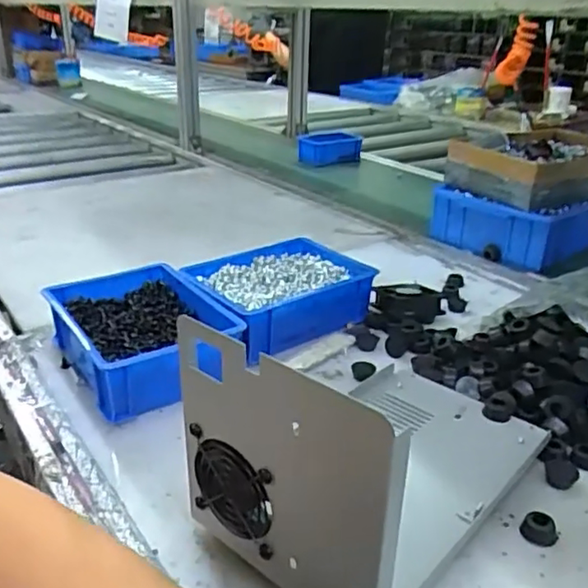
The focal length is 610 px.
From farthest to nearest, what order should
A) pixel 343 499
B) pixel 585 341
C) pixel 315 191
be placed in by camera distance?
1. pixel 315 191
2. pixel 585 341
3. pixel 343 499

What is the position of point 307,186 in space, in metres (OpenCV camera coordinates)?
(0.028, -0.236, 1.338)

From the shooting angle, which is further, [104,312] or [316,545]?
[104,312]

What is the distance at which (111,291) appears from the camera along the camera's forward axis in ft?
2.271

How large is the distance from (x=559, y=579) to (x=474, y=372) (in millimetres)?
221

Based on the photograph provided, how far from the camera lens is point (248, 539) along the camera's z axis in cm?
38.7

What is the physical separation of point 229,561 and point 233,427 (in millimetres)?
113

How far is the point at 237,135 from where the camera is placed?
76.20 inches

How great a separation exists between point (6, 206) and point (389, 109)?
1778 millimetres

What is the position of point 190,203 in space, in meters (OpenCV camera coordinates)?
(-0.200, -0.174, 1.172)

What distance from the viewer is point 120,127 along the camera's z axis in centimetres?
188.1

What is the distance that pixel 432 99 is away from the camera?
2.522 m

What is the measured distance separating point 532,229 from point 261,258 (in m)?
0.396

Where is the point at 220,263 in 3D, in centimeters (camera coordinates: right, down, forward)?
(-8.9, -3.7, 73.9)

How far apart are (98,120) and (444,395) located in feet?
5.832

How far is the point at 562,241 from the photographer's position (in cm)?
91.6

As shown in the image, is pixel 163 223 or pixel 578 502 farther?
pixel 163 223

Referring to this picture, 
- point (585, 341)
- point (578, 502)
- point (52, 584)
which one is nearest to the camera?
point (52, 584)

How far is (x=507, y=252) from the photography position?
92.8cm

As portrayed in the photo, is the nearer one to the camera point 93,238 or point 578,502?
point 578,502

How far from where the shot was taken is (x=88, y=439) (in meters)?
0.524

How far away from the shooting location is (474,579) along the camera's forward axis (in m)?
0.409

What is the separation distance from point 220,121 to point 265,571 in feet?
5.958
